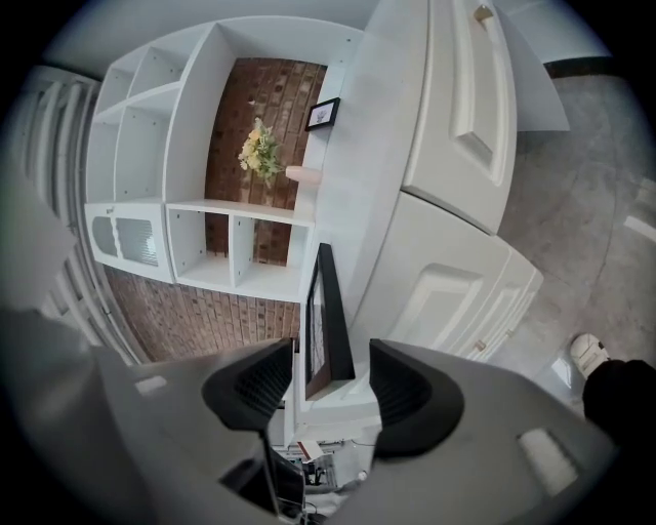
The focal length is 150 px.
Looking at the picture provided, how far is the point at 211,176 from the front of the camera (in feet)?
1.852

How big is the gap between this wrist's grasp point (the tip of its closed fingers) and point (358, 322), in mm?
42

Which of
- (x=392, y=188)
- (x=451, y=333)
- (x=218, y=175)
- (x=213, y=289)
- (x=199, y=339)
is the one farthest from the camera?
(x=199, y=339)

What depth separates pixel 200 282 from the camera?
46.3 cm

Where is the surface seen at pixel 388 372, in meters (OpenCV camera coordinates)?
(0.039, 0.072, 0.087)

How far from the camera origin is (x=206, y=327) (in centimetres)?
91.2

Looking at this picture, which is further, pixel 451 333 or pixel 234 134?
pixel 234 134

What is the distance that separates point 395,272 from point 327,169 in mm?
372

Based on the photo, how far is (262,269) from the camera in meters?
0.656

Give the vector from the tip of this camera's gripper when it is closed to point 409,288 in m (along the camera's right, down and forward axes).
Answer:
(0.078, -0.031, 0.022)

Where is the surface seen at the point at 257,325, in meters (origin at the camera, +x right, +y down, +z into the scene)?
(-0.484, 0.414, 0.957)

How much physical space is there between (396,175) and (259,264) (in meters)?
0.707

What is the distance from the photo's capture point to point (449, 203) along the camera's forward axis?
0.324ft

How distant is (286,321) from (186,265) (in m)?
0.679

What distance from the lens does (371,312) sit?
0.130m

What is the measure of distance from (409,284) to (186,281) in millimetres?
683

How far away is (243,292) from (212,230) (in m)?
0.419

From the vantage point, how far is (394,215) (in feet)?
0.321

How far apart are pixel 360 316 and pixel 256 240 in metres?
0.732

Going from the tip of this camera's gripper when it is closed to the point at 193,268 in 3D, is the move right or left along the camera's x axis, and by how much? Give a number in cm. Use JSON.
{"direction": "left", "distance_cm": 54.9}

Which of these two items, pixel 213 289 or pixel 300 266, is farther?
pixel 300 266

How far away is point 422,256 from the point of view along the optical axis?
116mm

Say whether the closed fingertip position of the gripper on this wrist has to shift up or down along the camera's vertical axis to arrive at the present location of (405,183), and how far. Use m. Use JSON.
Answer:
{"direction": "up", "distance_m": 0.107}

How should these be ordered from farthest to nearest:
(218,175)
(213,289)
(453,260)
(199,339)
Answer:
(199,339), (218,175), (213,289), (453,260)

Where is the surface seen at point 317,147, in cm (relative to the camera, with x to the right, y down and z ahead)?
(-4.7, -45.5, 51.7)

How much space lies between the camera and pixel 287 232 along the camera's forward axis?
2.401 ft

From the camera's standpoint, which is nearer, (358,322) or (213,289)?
(358,322)
